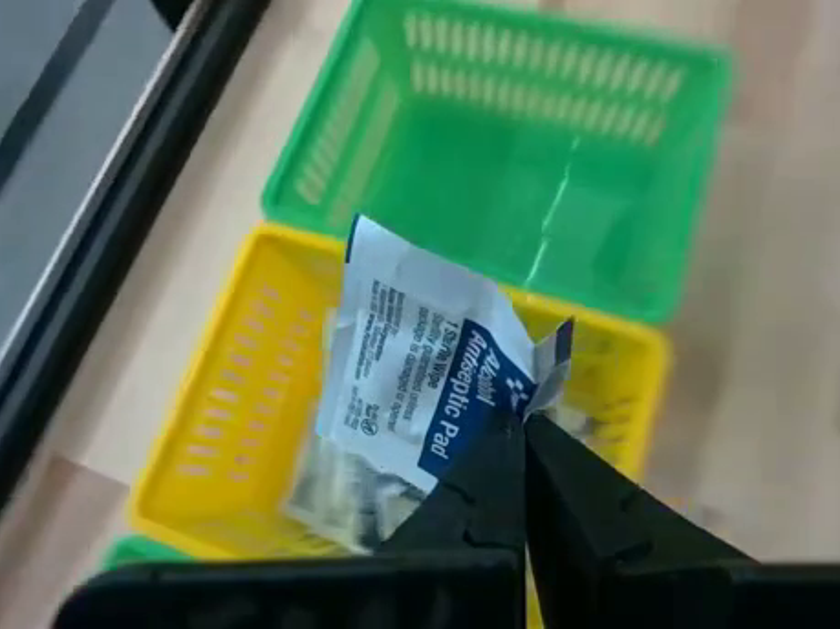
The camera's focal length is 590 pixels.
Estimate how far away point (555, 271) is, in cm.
26.1
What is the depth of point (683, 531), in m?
0.06
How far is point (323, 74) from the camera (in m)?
0.23
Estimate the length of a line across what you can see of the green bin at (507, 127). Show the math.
Actual size ≈ 15.2 cm
Opposite edges: (312, 95), (703, 191)
Size in pixels = √((703 - 312)² + (191 - 95)²) = 403 px
